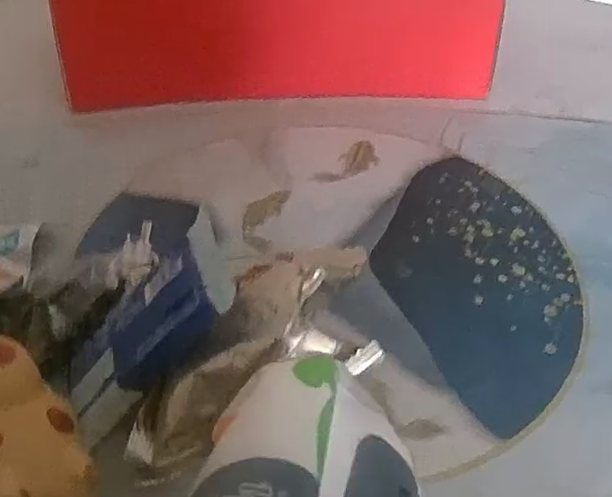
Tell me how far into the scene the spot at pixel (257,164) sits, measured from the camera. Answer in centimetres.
37.7
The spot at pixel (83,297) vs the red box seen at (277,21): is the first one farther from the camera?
no
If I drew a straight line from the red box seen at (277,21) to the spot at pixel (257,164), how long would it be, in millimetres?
96
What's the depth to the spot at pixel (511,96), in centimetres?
45.1
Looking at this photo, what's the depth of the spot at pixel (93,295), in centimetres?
26.5
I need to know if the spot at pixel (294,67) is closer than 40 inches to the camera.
yes
